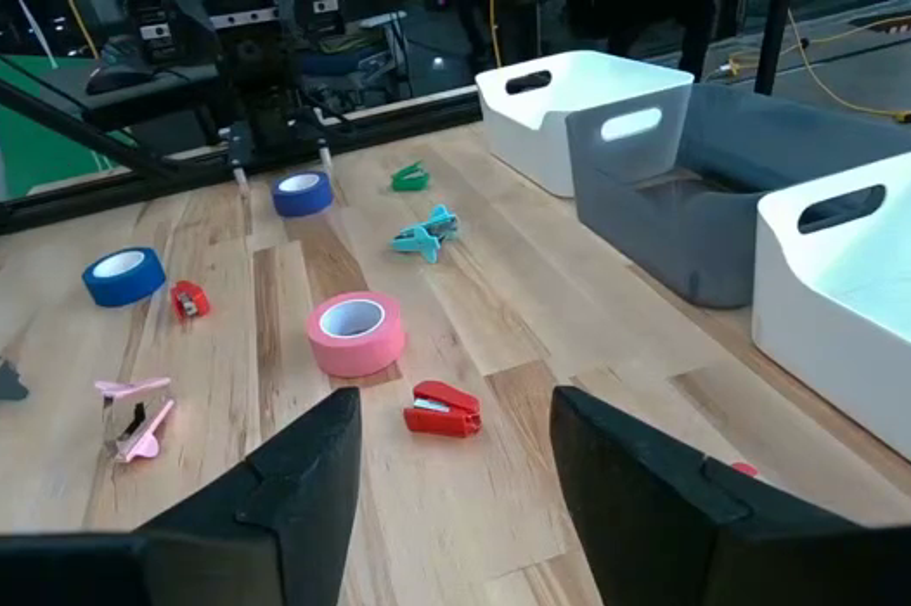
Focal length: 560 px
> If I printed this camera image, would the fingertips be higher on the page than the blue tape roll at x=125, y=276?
No.
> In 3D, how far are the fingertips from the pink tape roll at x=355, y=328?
I estimate 26.3 cm.
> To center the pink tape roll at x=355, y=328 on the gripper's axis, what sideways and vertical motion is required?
Aligning the claw with the pink tape roll at x=355, y=328 in the gripper frame takes 4.6 cm to the left and 8.3 cm down.
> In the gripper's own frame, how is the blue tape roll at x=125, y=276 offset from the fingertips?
In gripper coordinates, the offset from the fingertips to the blue tape roll at x=125, y=276 is 25.0 cm to the left, 7.9 cm down and 35.1 cm forward.
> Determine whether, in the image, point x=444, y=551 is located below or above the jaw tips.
Point x=444, y=551 appears below the jaw tips in the image.
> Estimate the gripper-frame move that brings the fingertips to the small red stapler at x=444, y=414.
It's 0.8 cm to the right, 9.6 cm down and 15.7 cm forward.
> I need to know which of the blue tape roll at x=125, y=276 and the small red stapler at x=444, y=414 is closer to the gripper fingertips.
Closer one's the small red stapler.
